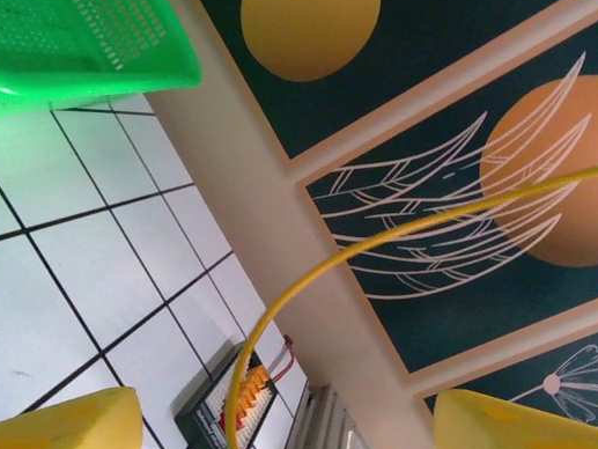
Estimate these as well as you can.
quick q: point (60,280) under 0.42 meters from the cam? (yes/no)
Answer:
Yes
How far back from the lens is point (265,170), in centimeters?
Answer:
Around 64.0 centimeters.
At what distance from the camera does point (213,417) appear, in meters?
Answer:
Its depth is about 0.361 meters.
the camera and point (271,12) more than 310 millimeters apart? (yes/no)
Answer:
Yes
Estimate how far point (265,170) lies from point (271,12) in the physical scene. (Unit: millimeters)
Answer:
The distance is about 205 millimeters.
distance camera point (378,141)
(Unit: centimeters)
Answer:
It's roughly 60.9 centimeters from the lens.
